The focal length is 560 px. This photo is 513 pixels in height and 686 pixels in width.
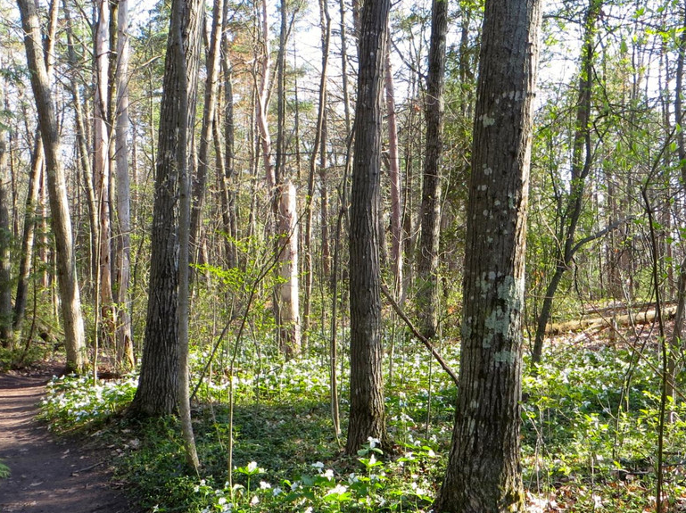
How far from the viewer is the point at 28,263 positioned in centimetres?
1725

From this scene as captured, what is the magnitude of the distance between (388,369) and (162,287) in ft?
13.5

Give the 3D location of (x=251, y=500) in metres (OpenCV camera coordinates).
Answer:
(-0.79, 2.11, 4.91)

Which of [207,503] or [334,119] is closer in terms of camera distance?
[207,503]

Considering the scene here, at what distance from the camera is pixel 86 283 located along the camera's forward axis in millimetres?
21845

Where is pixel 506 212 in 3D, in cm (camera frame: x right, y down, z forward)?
(110, -30, 373)

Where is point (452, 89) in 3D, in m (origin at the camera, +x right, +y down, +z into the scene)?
(2.44, -3.71, 12.20)

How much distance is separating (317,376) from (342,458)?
3642mm

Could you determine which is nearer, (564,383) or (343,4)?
(564,383)

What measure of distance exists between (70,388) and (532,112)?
985cm

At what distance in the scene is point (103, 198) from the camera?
12580mm

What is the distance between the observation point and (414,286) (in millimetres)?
10208

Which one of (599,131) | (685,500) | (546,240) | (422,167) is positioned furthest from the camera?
(422,167)

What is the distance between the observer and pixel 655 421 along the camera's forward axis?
499 cm

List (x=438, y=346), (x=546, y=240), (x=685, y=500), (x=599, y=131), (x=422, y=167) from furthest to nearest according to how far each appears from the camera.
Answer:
(x=422, y=167) → (x=438, y=346) → (x=546, y=240) → (x=599, y=131) → (x=685, y=500)

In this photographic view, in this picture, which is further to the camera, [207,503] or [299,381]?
[299,381]

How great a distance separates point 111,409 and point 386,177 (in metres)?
11.8

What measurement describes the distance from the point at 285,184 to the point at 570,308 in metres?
6.32

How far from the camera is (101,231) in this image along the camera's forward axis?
13022 millimetres

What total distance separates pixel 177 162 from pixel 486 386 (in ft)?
17.6

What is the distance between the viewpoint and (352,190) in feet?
19.4

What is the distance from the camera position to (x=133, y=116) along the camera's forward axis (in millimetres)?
22582

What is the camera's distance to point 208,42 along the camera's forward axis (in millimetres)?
16422
